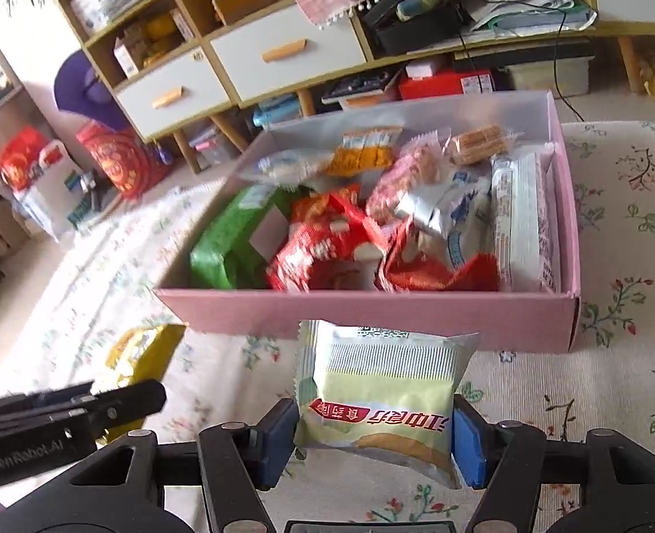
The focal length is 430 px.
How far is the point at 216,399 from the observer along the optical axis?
0.25m

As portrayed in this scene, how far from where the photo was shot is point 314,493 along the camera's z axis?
18.5 cm

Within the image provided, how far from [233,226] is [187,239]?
1.66 inches

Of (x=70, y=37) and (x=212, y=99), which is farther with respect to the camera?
(x=70, y=37)

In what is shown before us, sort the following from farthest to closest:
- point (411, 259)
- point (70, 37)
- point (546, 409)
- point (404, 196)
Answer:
1. point (70, 37)
2. point (404, 196)
3. point (411, 259)
4. point (546, 409)

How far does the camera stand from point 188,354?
28.5 cm

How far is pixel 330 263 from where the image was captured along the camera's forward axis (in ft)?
0.74

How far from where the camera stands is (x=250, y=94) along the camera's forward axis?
1076mm

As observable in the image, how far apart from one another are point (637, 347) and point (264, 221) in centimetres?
23.8

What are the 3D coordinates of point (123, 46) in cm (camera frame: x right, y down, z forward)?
(-61.9, -66.2, 104.7)

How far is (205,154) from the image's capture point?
131.4 centimetres

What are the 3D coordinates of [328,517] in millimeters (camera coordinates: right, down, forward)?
(-2, 115, 173)

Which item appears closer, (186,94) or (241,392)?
(241,392)

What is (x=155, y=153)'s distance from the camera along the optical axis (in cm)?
143.9

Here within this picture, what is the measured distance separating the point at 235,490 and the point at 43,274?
1.93 meters

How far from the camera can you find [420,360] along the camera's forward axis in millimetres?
131

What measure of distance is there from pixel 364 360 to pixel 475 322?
0.07 metres

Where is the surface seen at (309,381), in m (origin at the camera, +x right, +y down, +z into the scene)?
(-0.007, 0.039, 0.142)

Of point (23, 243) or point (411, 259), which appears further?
point (23, 243)

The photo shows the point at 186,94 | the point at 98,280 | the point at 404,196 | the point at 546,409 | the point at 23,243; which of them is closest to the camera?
the point at 546,409

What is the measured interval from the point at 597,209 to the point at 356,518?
9.08 inches

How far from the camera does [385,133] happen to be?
0.32 m

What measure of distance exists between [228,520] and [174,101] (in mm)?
1275
